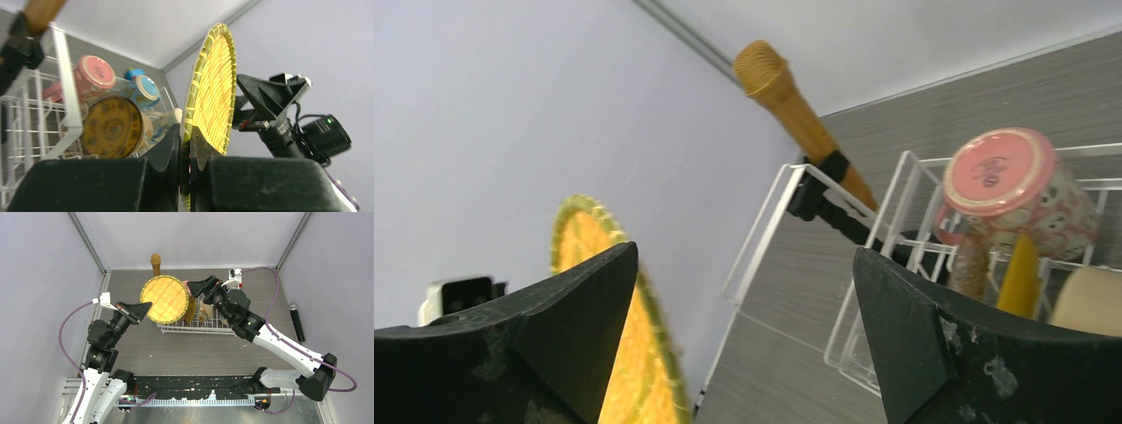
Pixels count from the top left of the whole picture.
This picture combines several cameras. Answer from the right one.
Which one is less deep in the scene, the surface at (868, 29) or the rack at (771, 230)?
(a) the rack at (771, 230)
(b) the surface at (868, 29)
a
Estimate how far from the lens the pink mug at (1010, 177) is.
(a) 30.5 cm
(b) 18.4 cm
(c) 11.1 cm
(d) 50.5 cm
a
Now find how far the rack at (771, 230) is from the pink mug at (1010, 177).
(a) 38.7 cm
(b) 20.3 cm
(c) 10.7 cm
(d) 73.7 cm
b
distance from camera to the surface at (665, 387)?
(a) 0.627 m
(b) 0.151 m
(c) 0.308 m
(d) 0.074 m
b
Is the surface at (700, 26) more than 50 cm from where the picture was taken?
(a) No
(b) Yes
b
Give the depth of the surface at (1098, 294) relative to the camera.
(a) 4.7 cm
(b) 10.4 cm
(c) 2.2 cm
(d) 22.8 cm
d
